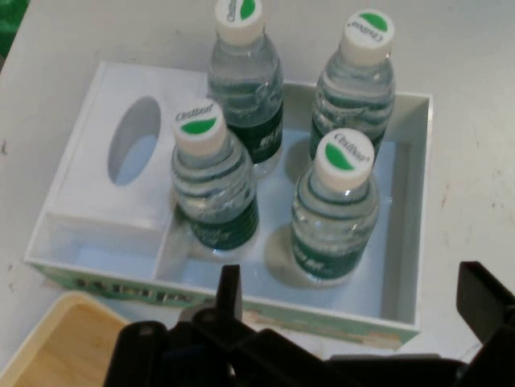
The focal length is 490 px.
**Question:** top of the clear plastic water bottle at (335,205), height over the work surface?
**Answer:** Its top is 193 mm up.

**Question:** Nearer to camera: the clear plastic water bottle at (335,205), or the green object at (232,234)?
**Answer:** The clear plastic water bottle, I think.

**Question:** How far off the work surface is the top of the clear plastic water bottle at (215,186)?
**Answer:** Its top is 193 mm up.

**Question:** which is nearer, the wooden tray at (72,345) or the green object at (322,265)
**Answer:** The nearer one is the green object.

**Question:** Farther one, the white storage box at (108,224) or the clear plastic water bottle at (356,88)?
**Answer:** Farther: the white storage box

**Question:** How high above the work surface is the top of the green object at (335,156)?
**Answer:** Its top is 192 mm up.

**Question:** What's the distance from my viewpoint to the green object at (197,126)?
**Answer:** Roughly 287 mm.

